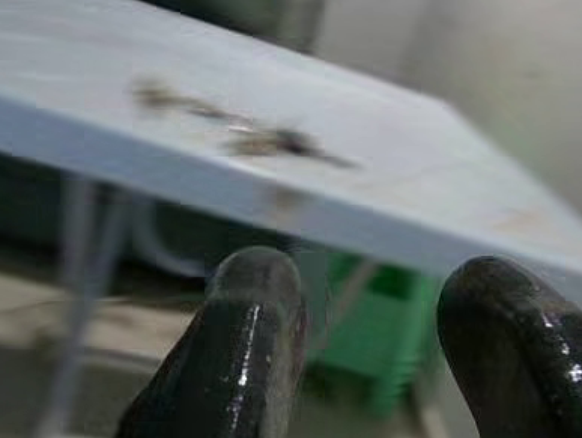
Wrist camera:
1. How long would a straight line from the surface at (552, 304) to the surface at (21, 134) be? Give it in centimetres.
42.6 centimetres
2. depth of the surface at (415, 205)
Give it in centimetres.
51.8 centimetres
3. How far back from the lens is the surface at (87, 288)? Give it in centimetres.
89.8 centimetres
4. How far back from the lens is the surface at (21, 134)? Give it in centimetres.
43.6 centimetres
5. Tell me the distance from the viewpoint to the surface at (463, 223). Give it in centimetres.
50.9 centimetres
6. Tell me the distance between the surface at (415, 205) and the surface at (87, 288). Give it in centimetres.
56.0 centimetres
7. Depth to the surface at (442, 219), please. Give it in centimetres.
50.4 centimetres
